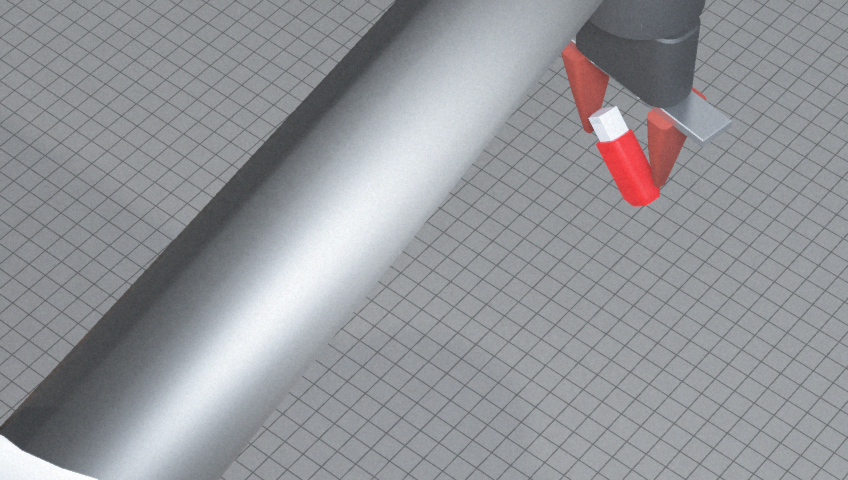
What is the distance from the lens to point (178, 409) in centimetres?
76.6

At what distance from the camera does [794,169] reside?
245.1 centimetres

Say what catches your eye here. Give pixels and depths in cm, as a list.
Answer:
- plug [624,157]: 130.0 cm

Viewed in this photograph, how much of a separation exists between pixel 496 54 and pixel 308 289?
6.25 inches

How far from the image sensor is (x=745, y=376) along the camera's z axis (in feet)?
7.489

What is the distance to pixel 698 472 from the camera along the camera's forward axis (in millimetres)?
2212

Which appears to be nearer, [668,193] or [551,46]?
[551,46]

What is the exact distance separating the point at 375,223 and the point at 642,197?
0.467 meters

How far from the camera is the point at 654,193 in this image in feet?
4.295

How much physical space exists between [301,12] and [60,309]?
1.526 ft

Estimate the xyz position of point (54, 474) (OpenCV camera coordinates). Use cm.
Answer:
(-11.2, 7.1, 72.2)

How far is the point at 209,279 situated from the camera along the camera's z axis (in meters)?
0.805

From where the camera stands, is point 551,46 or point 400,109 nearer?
point 400,109

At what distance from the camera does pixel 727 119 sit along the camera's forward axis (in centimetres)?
123.2

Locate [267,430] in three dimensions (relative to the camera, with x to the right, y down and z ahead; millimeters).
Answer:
(-147, 178, 2241)

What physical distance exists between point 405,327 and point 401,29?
1.402m

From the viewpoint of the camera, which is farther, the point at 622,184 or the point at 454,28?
the point at 622,184

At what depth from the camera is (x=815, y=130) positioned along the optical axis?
2.486m
